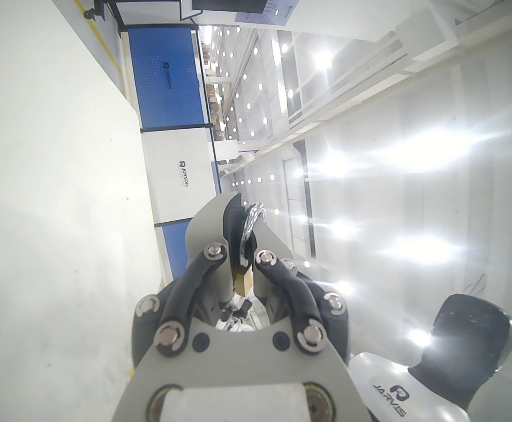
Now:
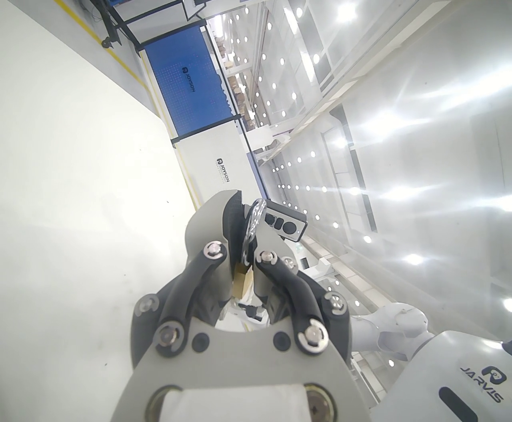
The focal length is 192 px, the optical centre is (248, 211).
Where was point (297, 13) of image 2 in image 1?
[282, 48]
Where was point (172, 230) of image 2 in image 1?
[128, 229]
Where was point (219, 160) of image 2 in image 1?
[181, 163]
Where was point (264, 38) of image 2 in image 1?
[248, 60]
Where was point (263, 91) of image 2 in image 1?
[237, 107]
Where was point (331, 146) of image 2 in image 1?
[289, 173]
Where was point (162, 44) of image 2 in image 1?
[147, 32]
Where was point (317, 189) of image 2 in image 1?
[270, 210]
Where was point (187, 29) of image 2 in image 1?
[178, 28]
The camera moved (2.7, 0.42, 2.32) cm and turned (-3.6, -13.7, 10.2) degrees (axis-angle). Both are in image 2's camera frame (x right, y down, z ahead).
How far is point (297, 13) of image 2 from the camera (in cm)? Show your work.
In image 1: (282, 48)
Lens distortion: too large to triangulate
Depth ≈ 414.0 cm
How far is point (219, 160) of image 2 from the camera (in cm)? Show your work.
In image 1: (181, 163)
Lens distortion: small
Corrected for the turn = (181, 163) rotated by (3.6, 13.7, -10.2) degrees = (221, 161)
Disparity in x = 221 − 219 = 2 px, too small to triangulate
Depth ≈ 315.0 cm
